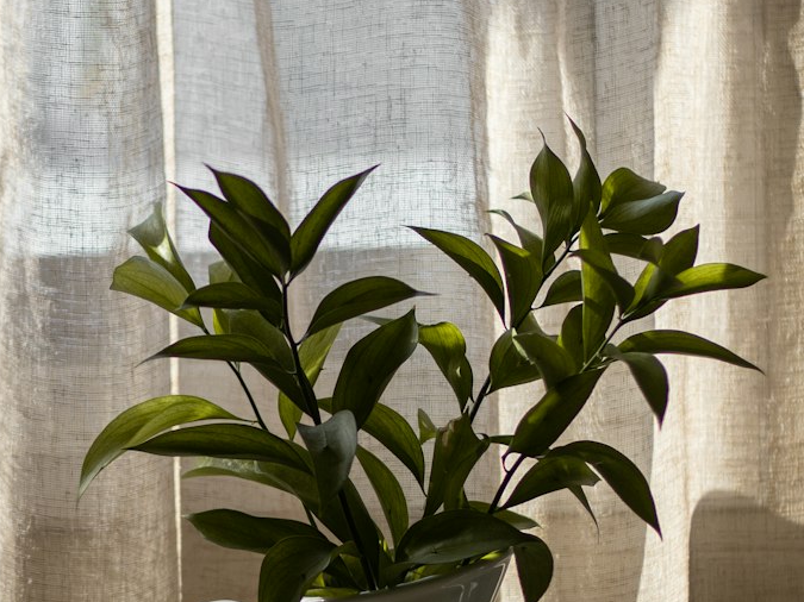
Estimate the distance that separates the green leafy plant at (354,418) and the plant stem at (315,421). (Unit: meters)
0.04m
